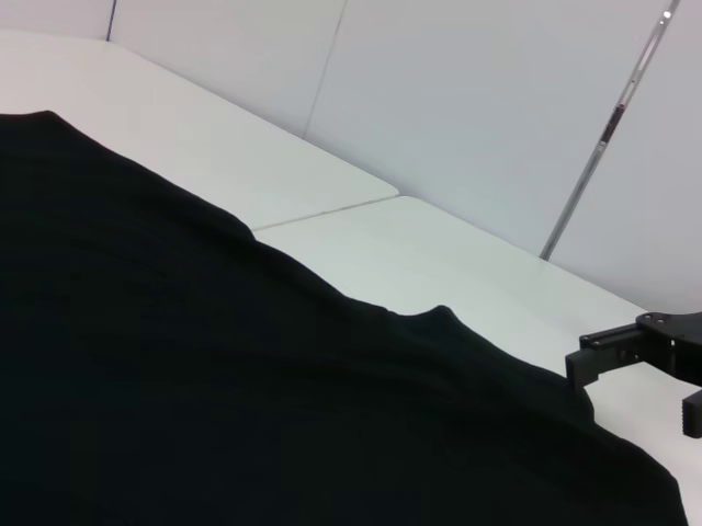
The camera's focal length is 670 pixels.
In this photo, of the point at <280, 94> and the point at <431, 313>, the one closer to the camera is the point at <431, 313>.
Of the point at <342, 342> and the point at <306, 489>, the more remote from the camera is the point at <342, 342>.
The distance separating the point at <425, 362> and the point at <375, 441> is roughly 10.7 cm.
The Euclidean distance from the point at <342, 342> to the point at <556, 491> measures 16.6 cm.
